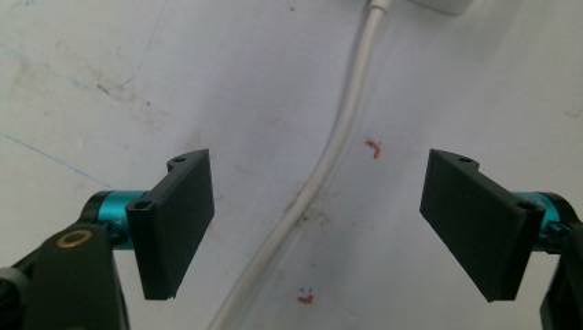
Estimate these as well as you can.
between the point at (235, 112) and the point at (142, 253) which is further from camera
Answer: the point at (235, 112)
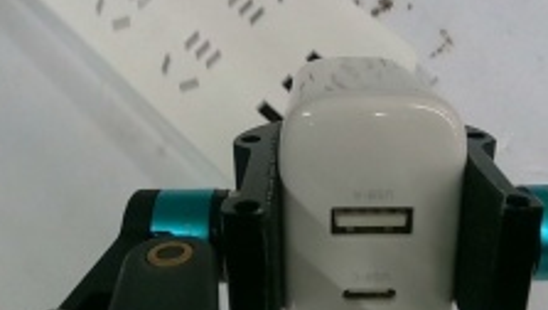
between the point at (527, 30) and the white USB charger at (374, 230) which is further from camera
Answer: the point at (527, 30)
